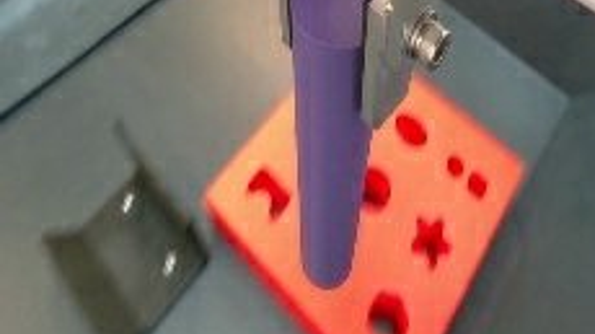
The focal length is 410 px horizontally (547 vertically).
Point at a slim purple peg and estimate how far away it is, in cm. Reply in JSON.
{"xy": [327, 3], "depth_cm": 13.1}
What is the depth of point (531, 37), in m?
0.510
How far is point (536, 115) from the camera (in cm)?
49.9
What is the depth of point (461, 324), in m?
0.368
